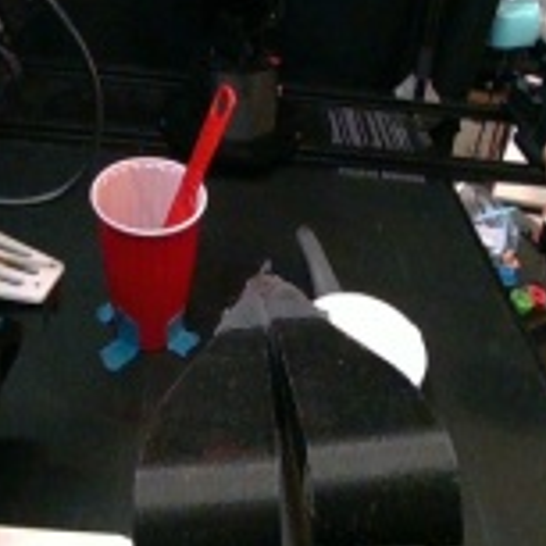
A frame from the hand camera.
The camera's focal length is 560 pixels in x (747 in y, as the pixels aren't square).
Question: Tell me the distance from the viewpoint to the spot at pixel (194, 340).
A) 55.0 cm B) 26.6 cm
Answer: A) 55.0 cm

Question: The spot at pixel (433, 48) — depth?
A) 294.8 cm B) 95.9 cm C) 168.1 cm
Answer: B) 95.9 cm

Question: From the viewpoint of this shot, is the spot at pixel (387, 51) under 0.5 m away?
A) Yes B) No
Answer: B) No

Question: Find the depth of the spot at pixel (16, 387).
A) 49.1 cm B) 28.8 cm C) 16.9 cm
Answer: A) 49.1 cm

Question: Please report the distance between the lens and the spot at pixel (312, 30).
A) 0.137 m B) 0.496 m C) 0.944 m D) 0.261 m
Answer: C) 0.944 m

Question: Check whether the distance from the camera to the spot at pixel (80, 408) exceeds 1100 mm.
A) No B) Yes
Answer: A) No

